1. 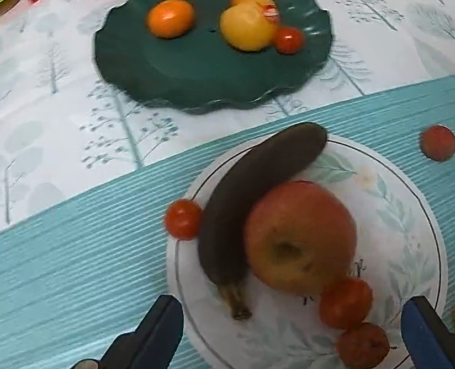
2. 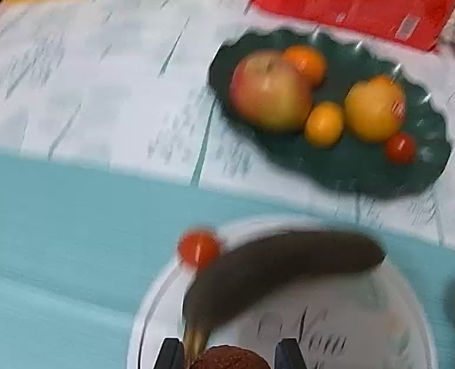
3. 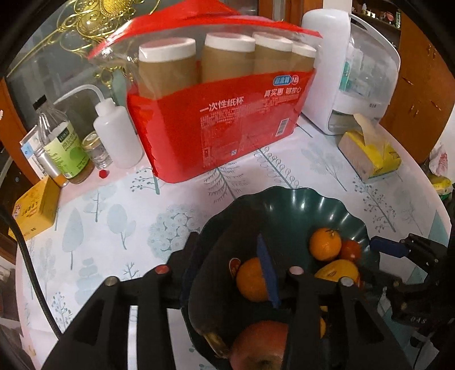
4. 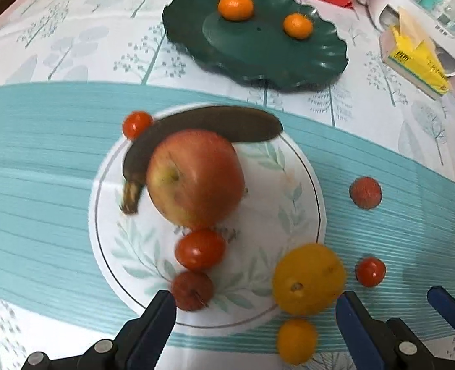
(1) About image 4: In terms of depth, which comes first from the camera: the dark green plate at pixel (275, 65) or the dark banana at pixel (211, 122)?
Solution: The dark banana sits closer.
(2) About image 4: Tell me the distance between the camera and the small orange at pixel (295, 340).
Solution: Roughly 156 millimeters from the viewpoint.
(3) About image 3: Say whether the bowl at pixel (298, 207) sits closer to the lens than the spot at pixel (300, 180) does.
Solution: yes
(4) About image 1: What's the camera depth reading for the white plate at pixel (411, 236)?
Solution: 227 millimeters.
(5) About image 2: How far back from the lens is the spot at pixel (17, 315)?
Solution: Roughly 197 millimeters.
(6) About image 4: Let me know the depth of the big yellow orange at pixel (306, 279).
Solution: 156 millimeters or so.
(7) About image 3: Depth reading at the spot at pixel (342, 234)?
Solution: 193 millimeters or so.
